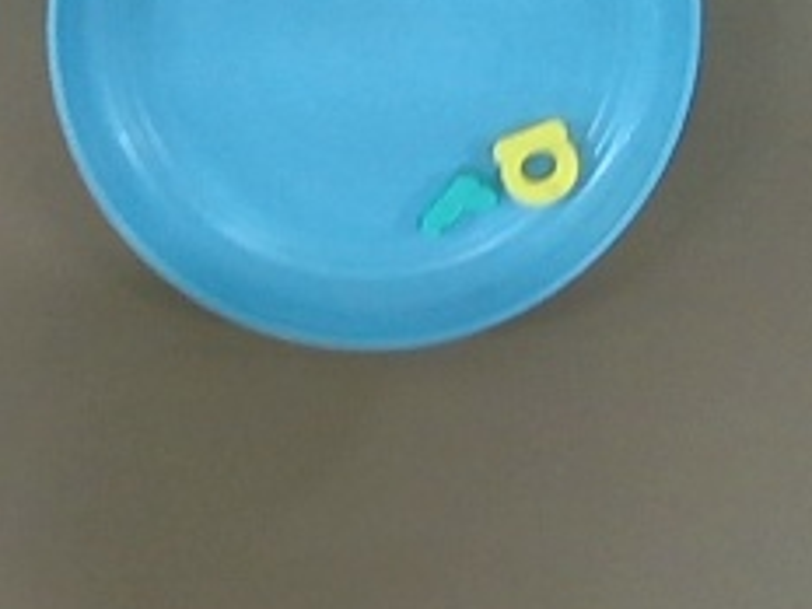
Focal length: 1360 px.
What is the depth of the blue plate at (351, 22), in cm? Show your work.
Real size ≈ 19.4 cm
Edges: (50, 22), (698, 22)
Size in the image = 698 - 50 = 648 px
Distance = focal length · real size / size in the image = 1360 · 19.4 / 648 = 40.7 cm
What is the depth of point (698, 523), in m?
0.50
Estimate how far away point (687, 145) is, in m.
0.44
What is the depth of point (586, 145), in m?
0.43
